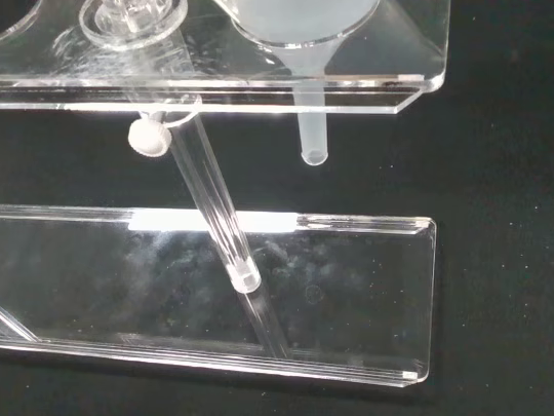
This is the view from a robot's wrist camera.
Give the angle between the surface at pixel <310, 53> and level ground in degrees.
3
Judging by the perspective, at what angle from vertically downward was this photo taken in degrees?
39
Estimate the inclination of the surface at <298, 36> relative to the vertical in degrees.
26
